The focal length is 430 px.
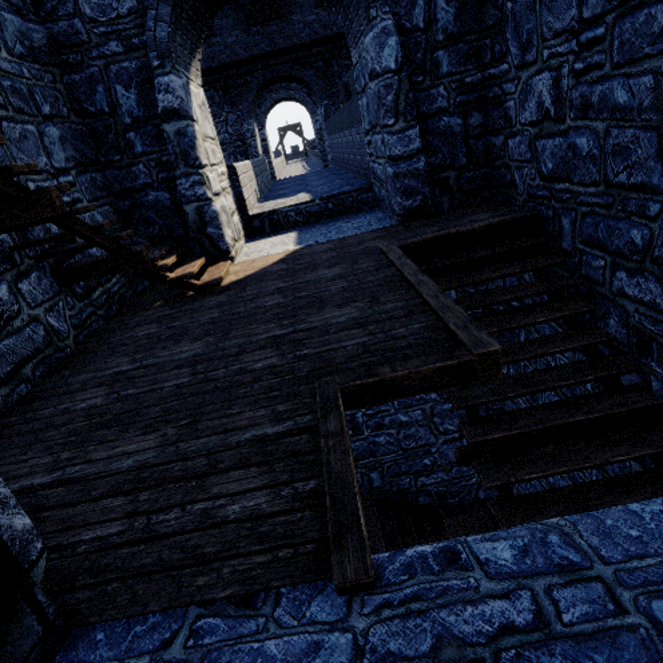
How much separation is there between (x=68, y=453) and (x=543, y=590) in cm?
282

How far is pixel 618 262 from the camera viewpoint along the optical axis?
15.1 ft

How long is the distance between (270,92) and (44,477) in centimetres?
2538

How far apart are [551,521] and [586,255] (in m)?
4.30

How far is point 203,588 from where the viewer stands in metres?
1.67

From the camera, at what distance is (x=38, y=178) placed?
16.0 ft

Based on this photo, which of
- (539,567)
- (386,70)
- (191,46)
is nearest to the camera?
(539,567)

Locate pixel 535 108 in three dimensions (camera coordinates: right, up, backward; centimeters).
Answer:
(249, 274, -545)

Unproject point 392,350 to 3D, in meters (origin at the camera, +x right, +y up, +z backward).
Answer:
(0.44, -0.14, -3.18)

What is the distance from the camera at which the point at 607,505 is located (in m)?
3.68

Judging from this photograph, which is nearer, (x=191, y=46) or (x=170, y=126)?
(x=170, y=126)

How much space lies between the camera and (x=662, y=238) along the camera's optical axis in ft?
13.0

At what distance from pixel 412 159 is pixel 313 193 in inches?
155

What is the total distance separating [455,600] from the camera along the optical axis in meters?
1.48

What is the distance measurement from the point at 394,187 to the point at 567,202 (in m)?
2.51

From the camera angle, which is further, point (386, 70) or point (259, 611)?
point (386, 70)

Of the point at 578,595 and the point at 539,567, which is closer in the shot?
the point at 578,595

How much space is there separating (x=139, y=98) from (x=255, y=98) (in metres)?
12.8

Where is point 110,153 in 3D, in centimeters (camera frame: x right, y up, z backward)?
(-336, 269, -635)

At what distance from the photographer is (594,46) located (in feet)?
14.0

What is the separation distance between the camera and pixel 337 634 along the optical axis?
1.45 metres

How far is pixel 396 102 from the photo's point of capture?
6.26 metres

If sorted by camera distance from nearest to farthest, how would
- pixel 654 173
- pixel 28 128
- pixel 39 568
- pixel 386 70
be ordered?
pixel 39 568 < pixel 654 173 < pixel 28 128 < pixel 386 70
